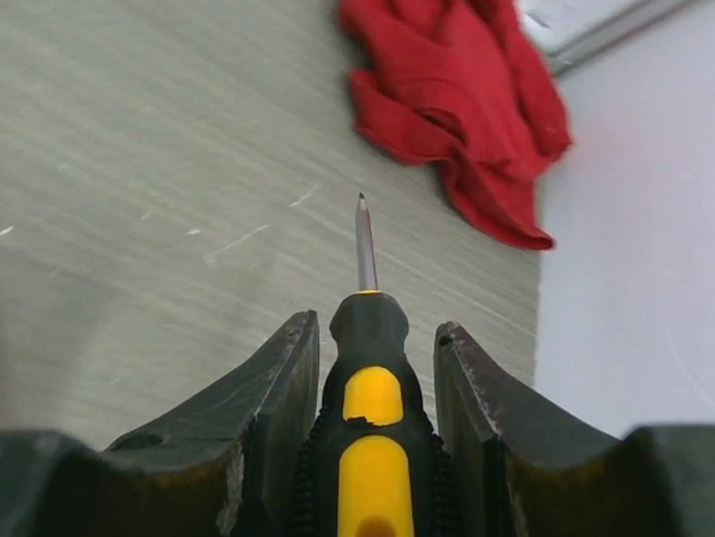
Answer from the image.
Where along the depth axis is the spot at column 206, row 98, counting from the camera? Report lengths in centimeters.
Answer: 34.9 centimeters
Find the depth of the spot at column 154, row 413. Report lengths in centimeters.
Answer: 28.9 centimeters
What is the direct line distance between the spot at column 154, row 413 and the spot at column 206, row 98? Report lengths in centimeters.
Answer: 17.7 centimeters
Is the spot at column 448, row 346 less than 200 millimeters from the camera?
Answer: yes
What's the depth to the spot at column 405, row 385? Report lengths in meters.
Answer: 0.119 meters
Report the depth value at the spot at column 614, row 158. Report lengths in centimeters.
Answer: 54.0 centimeters
